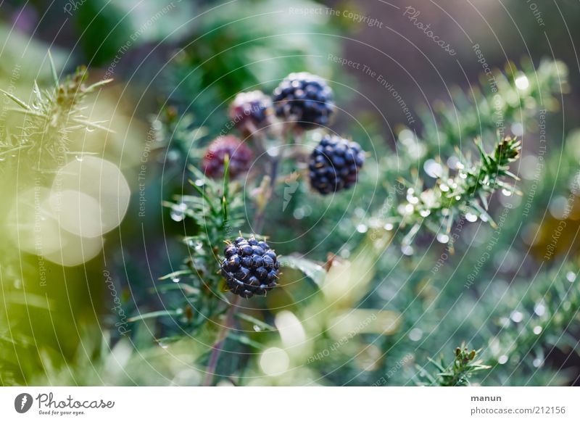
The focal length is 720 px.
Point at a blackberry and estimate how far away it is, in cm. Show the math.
Position in the image: (249, 267)
Edge pixels: (235, 239), (264, 294)
Size in pixels = √((264 − 235)² + (294 − 239)²) = 62 px
True size ≈ 1.5 cm
Depth = focal length × true size / size in pixels = 720 × 1.5 / 62 = 17.4 cm
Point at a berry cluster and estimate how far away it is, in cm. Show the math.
Position in the image: (325, 165)
Edge pixels: (238, 294), (309, 74)
Size in pixels = √((309 − 238)² + (294 − 74)²) = 231 px
True size ≈ 6.6 cm
Depth = focal length × true size / size in pixels = 720 × 6.6 / 231 = 20.6 cm
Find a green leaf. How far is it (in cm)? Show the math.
Position in the image: (155, 315)
Edge pixels: (127, 319), (183, 311)
Size in pixels = √((183 − 127)² + (319 − 311)²) = 57 px
True size ≈ 1.5 cm
Depth = focal length × true size / size in pixels = 720 × 1.5 / 57 = 18.9 cm
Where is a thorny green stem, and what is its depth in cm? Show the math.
Position in the image: (235, 298)
Edge pixels: (205, 385), (290, 135)
Size in pixels = √((290 − 205)² + (385 − 135)²) = 264 px
True size ≈ 7.8 cm
Depth = focal length × true size / size in pixels = 720 × 7.8 / 264 = 21.3 cm
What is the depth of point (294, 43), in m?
0.273
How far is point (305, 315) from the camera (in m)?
0.244
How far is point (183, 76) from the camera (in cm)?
27.7
